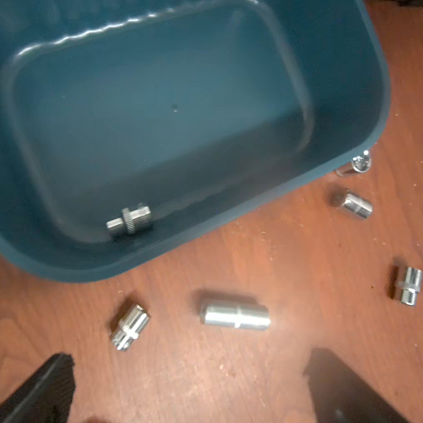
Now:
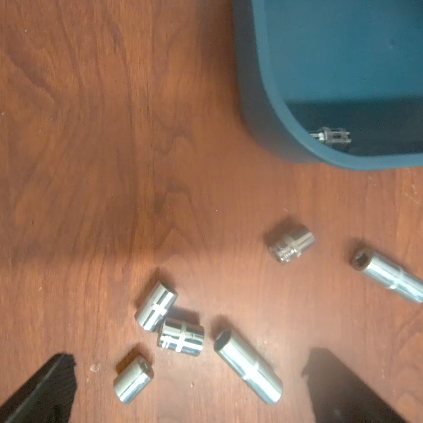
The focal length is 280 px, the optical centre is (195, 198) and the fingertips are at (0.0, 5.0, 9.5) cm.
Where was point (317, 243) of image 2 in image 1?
[161, 310]
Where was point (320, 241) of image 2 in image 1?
[163, 307]
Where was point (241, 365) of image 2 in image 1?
out of view
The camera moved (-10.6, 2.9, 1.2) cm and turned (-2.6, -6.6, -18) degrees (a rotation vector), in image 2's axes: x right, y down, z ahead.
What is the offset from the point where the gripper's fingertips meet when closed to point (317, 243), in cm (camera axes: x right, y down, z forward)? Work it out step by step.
Match in image 1: (161, 310)
Lens distortion: small
Corrected for the turn = (161, 310) rotated by (2.6, 6.6, 18) degrees = (163, 284)
Parallax in x = 163 - 317 = -154 px
Pixels from centre = 163 - 195 = -32 px
Depth = (focal length · move right - pixels from centre · move ahead) / parallax = (280 · (-10.6) - (-32) · 1.2) / (-154) = (-2968 - (-38.4)) / (-154) = -2929.6 / (-154) = 19.0 cm
Right of the camera ≈ 8.3 cm
Down from the camera ≈ 2.9 cm
Offset = (right, down, depth) - fingertips = (8.3, 2.9, 19.0) - (0.0, 5.0, 9.5) = (8.3, -2.1, 9.5) cm
Between the fingers? no
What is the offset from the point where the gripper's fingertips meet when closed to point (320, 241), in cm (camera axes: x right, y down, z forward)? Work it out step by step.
Match in image 1: (163, 307)
Lens distortion: small
Corrected for the turn = (163, 307) rotated by (2.6, 6.6, 18) degrees = (166, 282)
Parallax in x = 166 - 320 = -154 px
Pixels from centre = 166 - 195 = -29 px
Depth = (focal length · move right - pixels from centre · move ahead) / parallax = (280 · (-10.6) - (-29) · 1.2) / (-154) = (-2968 - (-34.8)) / (-154) = -2933.2 / (-154) = 19.0 cm
Right of the camera ≈ 8.6 cm
Down from the camera ≈ 2.8 cm
Offset = (right, down, depth) - fingertips = (8.6, 2.8, 19.0) - (0.0, 5.0, 9.5) = (8.6, -2.2, 9.5) cm
Between the fingers? no
